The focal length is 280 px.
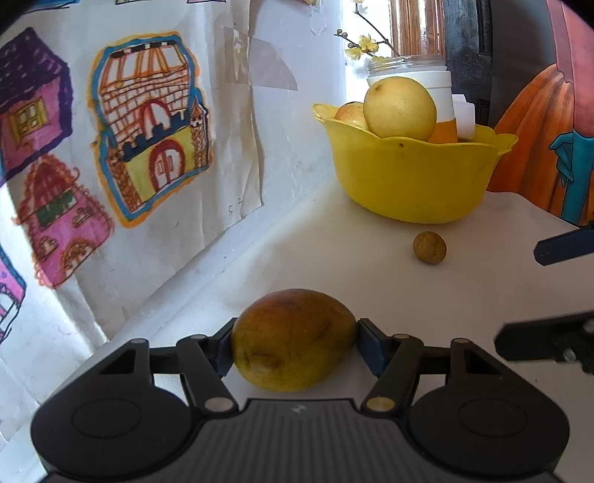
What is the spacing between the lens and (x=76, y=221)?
0.099m

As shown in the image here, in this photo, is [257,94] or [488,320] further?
[257,94]

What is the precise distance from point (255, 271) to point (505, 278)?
217 mm

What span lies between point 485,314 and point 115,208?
0.810 ft

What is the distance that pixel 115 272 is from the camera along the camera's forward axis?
0.126 meters

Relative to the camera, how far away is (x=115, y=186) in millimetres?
115

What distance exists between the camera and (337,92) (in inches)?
12.12

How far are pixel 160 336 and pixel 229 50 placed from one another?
0.685 ft

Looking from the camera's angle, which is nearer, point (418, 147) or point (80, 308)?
point (80, 308)

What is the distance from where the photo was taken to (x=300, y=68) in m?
0.238

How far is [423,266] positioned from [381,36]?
266 millimetres

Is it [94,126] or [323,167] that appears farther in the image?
[323,167]

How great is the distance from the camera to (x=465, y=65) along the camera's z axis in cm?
38.0

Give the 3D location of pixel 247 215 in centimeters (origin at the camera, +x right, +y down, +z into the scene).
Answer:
(-4.6, -3.7, 23.8)

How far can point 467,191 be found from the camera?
0.205 meters

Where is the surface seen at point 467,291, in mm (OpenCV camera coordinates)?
(131, 27, 186)

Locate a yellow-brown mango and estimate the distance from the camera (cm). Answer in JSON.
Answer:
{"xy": [293, 338], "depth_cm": 10.5}

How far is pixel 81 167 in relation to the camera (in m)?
0.095
